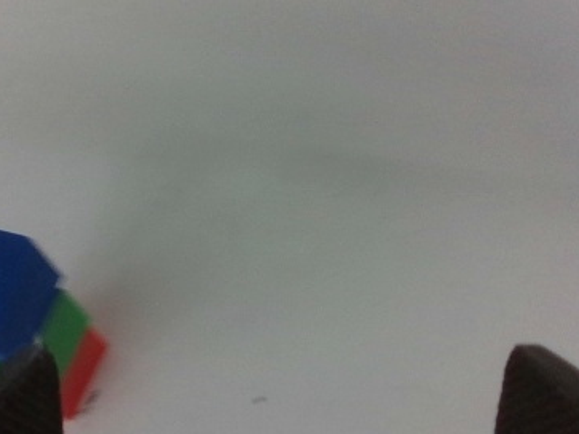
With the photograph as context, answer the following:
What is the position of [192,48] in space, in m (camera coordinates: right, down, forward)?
(-0.077, -0.134, 0.570)

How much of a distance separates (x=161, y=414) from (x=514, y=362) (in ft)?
1.174

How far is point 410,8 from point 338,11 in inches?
2.27

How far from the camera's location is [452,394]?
44.9cm

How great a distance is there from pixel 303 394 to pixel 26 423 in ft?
1.179

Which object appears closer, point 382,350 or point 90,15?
point 382,350

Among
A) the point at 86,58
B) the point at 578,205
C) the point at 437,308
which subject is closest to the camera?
the point at 437,308

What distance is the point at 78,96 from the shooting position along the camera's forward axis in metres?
0.543

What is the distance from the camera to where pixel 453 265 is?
19.27 inches

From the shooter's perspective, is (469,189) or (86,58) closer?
(469,189)

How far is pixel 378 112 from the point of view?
55.0 centimetres

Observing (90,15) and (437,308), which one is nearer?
(437,308)

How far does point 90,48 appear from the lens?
0.565 m

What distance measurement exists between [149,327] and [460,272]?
0.208 m

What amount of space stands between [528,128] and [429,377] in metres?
0.205

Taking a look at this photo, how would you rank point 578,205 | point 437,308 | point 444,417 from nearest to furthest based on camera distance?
point 444,417 → point 437,308 → point 578,205

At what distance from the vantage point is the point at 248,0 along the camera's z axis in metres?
0.594

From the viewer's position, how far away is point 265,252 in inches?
19.49

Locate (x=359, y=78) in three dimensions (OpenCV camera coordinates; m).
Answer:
(0.054, -0.107, 0.564)

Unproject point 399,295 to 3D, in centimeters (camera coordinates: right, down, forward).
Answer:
(7.2, 5.2, 48.0)

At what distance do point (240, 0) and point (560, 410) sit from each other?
53.9cm

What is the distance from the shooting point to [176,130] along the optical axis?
53.6 cm

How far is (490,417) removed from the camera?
1.454 ft
